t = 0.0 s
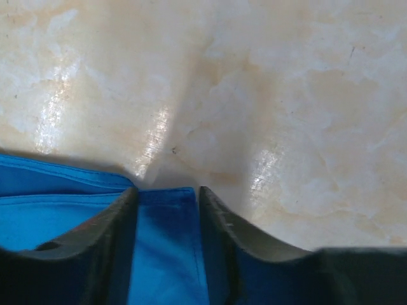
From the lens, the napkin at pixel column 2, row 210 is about 17.7cm away.
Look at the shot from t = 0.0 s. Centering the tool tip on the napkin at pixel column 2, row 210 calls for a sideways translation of 10.9cm left.
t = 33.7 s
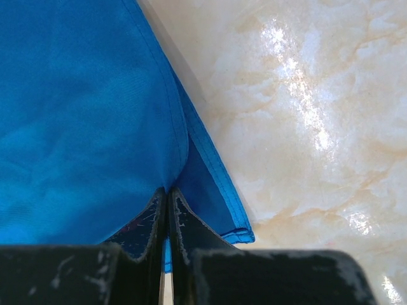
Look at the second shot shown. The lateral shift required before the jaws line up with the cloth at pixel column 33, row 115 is 7.6cm left.
